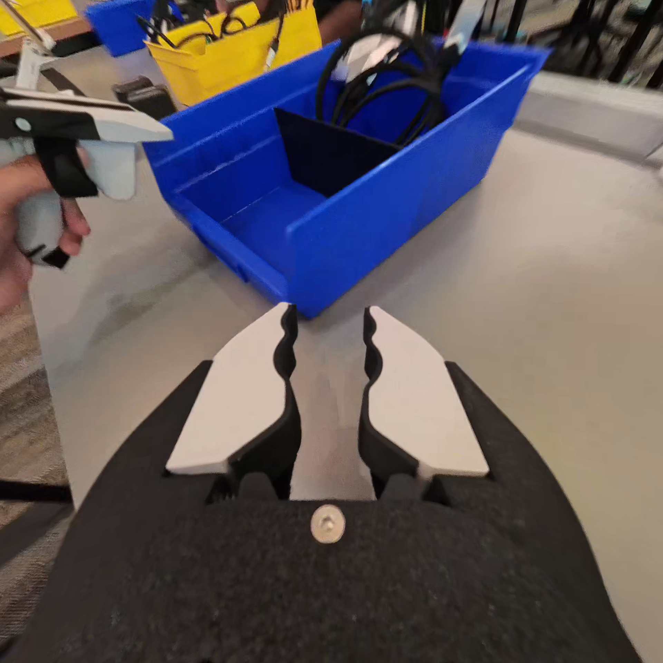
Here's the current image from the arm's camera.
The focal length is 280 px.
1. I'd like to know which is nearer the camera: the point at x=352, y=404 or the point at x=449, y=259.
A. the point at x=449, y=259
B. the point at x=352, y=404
B. the point at x=352, y=404
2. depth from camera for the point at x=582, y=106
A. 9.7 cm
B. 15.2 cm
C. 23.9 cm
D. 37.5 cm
D. 37.5 cm
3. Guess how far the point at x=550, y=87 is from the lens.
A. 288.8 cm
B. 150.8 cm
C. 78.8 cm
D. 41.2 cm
D. 41.2 cm
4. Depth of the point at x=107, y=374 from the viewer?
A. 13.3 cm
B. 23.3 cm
B. 23.3 cm
